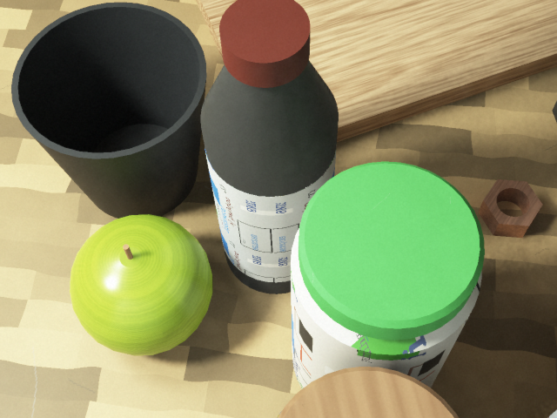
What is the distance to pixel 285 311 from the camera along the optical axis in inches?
15.38

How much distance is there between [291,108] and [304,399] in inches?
3.90

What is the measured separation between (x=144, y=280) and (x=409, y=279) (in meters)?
0.127

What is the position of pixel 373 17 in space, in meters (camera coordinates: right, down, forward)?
(0.055, -0.110, 0.460)

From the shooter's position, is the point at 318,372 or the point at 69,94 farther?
the point at 69,94

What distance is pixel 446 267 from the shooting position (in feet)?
0.851

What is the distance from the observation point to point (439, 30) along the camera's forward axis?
454 millimetres

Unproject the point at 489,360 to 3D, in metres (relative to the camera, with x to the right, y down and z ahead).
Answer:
(0.100, 0.072, 0.377)

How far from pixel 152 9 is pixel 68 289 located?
0.144m

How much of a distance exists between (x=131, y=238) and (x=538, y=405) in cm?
20.0

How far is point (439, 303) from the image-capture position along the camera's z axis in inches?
9.99

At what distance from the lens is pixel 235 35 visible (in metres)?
0.260

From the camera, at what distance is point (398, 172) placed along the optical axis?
277 mm

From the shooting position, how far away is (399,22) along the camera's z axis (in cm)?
45.8

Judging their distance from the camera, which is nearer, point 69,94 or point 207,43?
point 69,94

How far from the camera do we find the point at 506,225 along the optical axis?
1.302 feet

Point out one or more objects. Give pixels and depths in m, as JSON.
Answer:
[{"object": "nut", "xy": [514, 196], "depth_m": 0.411}, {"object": "cup", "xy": [117, 104], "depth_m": 0.425}]

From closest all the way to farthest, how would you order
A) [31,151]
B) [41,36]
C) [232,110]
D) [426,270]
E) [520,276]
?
[426,270] < [232,110] < [41,36] < [520,276] < [31,151]
